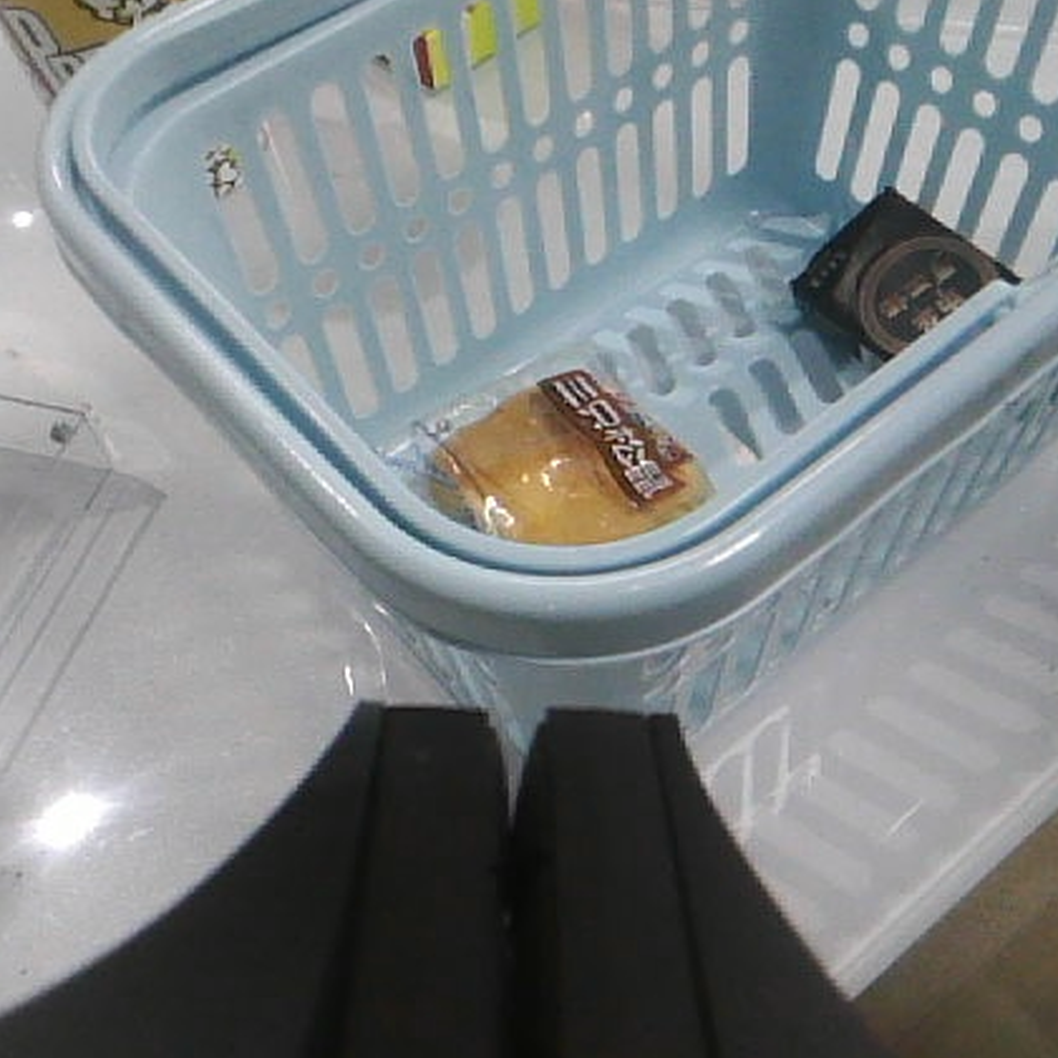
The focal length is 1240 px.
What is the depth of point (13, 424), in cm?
50.7
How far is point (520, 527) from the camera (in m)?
0.392
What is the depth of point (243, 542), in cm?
46.7
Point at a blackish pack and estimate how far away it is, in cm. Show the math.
Position in the image: (903, 275)
Edges: (846, 339), (952, 232)
Apparent span = √((952 - 846)² + (339 - 232)²) = 151 px
True span ≈ 5.4 cm
Depth = focal length · true span / apparent span = 1240 · 5.4 / 151 = 44.3 cm
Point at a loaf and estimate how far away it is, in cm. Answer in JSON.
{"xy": [568, 462], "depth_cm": 40.2}
